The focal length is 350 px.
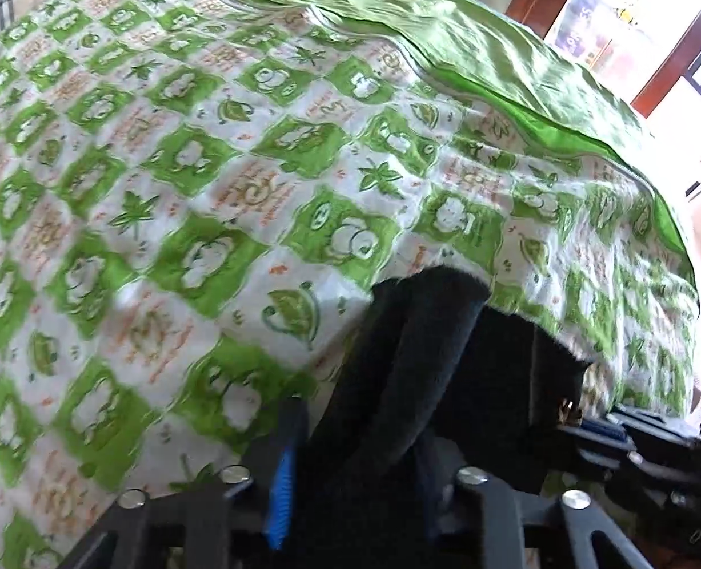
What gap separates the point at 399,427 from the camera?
0.090 meters

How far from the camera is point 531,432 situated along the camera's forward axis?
110 millimetres

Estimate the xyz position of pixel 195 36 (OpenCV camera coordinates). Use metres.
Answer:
(-0.123, -0.202, 0.210)

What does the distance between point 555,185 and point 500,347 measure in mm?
136

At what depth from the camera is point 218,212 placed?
150 mm

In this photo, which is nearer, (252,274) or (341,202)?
(252,274)

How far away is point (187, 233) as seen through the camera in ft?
0.472

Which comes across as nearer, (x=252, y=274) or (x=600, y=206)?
(x=252, y=274)

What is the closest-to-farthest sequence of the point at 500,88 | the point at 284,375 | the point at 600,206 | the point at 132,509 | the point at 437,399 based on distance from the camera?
the point at 132,509 → the point at 437,399 → the point at 284,375 → the point at 600,206 → the point at 500,88

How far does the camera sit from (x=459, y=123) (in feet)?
0.708

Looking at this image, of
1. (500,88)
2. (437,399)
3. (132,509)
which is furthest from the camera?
(500,88)

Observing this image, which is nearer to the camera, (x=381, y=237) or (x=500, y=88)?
(x=381, y=237)

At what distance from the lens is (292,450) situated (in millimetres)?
87

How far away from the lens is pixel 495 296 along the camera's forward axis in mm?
149

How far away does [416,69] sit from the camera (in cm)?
23.9

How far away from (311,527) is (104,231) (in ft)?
0.506

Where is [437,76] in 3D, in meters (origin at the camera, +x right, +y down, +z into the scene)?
(0.070, -0.172, 0.246)

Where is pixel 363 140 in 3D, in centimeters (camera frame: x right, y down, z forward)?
(0.7, -8.0, 18.4)

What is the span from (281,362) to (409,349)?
0.051 metres

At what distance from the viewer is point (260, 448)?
8.6 centimetres

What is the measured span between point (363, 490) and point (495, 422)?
0.180ft

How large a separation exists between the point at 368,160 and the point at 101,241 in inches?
5.49

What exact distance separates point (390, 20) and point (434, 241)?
276mm
